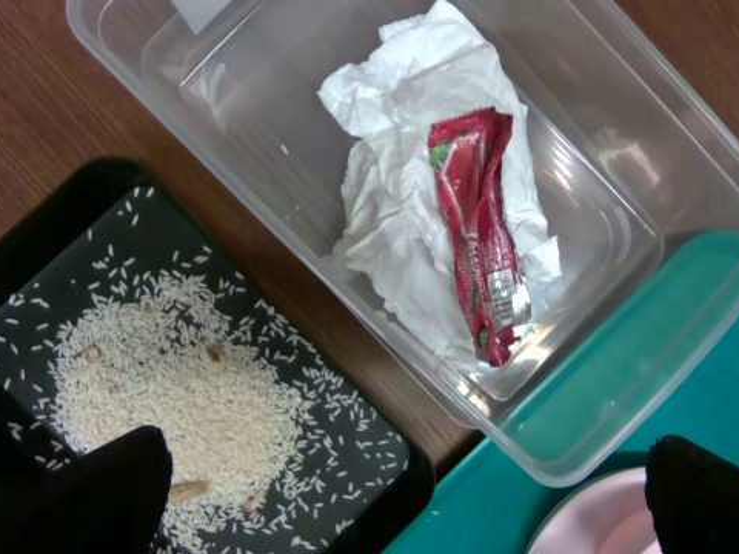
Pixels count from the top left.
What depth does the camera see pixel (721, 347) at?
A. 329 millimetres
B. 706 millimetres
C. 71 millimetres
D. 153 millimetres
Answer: A
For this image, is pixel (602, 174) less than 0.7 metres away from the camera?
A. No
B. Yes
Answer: B
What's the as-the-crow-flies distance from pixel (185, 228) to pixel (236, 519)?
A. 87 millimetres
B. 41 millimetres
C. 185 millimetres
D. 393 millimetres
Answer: C
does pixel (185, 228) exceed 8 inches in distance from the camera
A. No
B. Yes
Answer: B
